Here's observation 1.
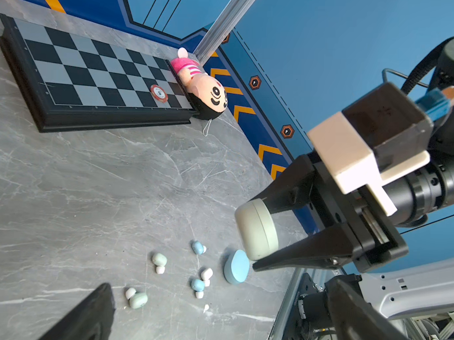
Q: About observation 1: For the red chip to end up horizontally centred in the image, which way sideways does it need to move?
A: Right
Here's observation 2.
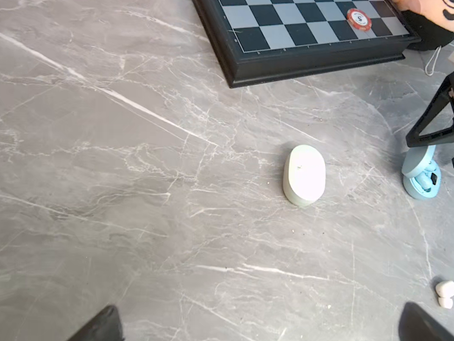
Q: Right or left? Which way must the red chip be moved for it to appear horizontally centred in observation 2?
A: Left
